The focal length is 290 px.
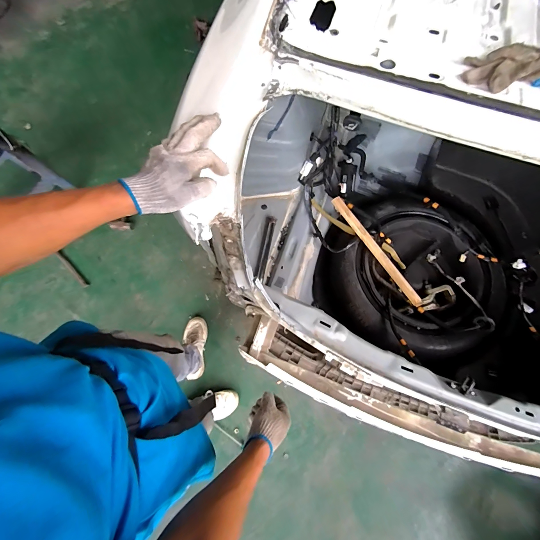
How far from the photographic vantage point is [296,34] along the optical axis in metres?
0.47

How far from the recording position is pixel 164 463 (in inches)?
15.98

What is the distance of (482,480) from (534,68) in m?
1.61

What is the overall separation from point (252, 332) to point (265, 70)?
0.67m

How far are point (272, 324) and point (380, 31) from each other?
74.2 cm

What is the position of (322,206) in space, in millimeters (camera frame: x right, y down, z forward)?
(196, -236, 1067)

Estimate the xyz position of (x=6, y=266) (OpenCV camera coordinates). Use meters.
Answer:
(-0.310, -0.004, 0.338)

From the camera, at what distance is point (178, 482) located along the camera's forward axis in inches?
16.93

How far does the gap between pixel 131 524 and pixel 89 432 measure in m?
0.13

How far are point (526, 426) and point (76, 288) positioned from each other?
1.79 metres

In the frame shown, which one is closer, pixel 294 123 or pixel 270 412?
pixel 270 412

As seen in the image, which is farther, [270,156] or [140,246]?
[140,246]

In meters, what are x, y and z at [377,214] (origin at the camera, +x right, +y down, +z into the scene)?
(0.377, -0.195, 1.015)

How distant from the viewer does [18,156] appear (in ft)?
4.33

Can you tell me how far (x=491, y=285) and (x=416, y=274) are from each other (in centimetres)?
23.2

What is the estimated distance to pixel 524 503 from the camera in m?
1.18

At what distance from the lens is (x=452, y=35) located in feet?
1.57

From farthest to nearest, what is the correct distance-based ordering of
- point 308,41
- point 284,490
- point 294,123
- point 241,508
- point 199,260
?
point 199,260 → point 284,490 → point 294,123 → point 308,41 → point 241,508

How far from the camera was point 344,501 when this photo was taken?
3.796 feet

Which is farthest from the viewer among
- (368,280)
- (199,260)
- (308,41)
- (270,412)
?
(199,260)

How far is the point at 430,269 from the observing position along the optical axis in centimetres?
103.3

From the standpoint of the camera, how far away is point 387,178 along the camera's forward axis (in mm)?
1228

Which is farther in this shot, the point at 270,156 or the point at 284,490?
the point at 284,490
